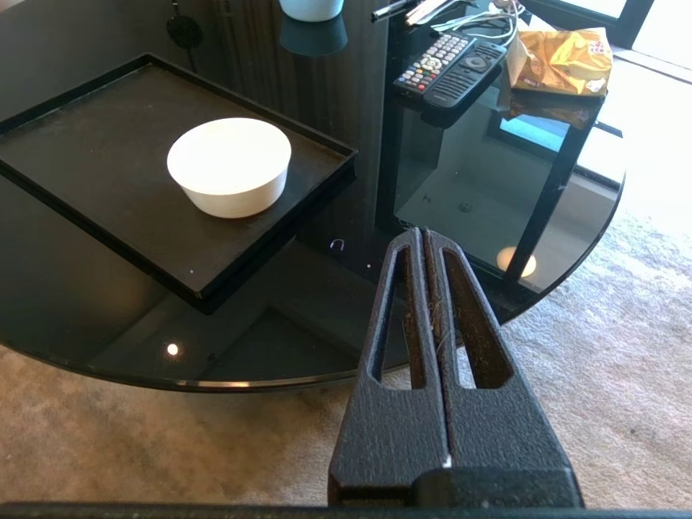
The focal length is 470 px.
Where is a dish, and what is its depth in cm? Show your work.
Pixel: (231, 168)
Opposite edges: (167, 168), (288, 168)
Apparent span = 288 - 167 = 121 px
True span ~ 11.4 cm
Depth = focal length * true span / apparent span = 470 * 11.4 / 121 = 44.3 cm
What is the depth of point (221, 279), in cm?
42.2
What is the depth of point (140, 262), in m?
0.44
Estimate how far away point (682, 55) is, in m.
1.66
